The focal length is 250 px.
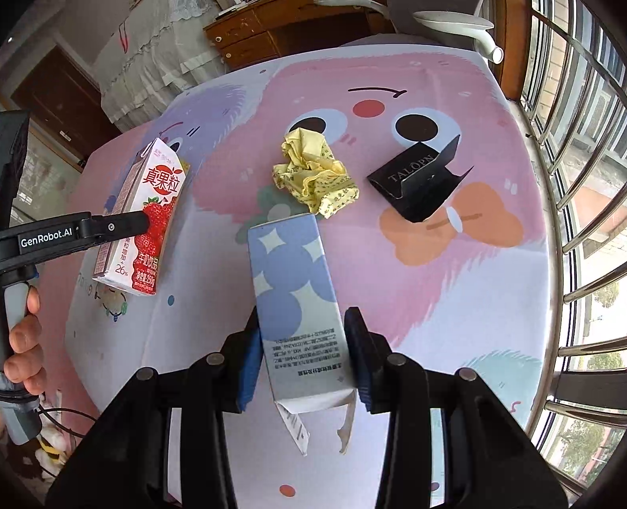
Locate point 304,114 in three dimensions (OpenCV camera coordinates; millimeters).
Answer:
(-9, -155, 238)

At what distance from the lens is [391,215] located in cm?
16.4

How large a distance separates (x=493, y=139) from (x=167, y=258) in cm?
34.0

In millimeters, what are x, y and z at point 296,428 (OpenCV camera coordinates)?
(-8, 87, 99)

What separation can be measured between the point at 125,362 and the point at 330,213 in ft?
0.887

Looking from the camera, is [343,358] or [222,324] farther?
[222,324]

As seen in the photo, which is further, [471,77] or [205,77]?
[205,77]

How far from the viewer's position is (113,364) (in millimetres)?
199

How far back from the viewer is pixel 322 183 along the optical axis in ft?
0.531

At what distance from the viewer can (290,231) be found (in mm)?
112

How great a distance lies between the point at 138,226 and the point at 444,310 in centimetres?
21.7

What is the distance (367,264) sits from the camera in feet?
0.516

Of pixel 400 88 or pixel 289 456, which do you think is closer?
pixel 289 456

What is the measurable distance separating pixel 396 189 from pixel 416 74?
0.645 ft

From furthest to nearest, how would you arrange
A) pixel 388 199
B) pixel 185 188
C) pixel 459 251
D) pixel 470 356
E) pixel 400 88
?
pixel 185 188 → pixel 400 88 → pixel 388 199 → pixel 459 251 → pixel 470 356

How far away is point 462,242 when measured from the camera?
14.1 cm

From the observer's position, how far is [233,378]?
0.073m

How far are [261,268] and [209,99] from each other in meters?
0.411

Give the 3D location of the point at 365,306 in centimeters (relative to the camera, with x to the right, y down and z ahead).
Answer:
(3.3, 3.3, 14.7)

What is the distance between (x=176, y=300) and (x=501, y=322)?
10.11 inches

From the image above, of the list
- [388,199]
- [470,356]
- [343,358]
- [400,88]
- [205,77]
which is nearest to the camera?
[343,358]

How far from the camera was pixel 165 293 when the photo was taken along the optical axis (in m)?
0.205

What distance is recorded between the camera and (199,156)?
0.274m
